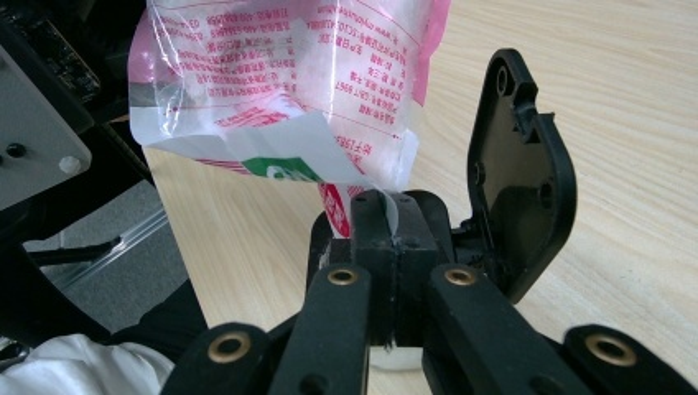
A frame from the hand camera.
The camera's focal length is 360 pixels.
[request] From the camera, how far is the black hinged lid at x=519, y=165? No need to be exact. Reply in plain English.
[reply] Seen from the camera, the black hinged lid at x=519, y=165 lies at a depth of 11 cm.
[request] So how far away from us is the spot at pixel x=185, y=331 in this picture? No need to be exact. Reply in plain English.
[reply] Along the camera's viewing axis, the spot at pixel x=185, y=331 is 38 cm out.
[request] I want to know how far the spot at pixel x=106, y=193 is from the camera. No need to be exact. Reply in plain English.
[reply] Seen from the camera, the spot at pixel x=106, y=193 lies at a depth of 115 cm.
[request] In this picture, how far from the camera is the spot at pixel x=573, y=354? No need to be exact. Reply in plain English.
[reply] The spot at pixel x=573, y=354 sits 6 cm from the camera.
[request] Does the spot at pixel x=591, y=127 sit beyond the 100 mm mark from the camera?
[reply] yes
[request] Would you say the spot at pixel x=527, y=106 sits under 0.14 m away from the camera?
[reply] yes
